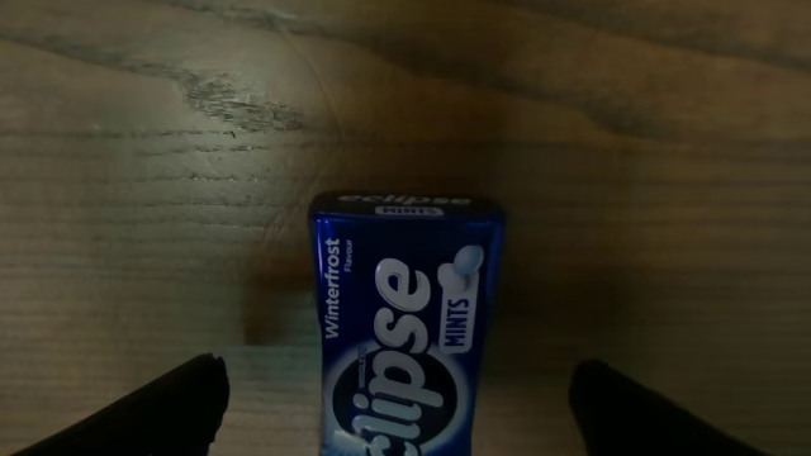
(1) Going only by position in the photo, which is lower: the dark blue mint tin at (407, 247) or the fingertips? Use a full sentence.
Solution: The fingertips are lower in the photo.
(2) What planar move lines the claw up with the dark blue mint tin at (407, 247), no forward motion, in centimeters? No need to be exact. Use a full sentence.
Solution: Relative to where the gripper currently aims, the dark blue mint tin at (407, 247) lies 0 centimeters to the right and 3 centimeters up.
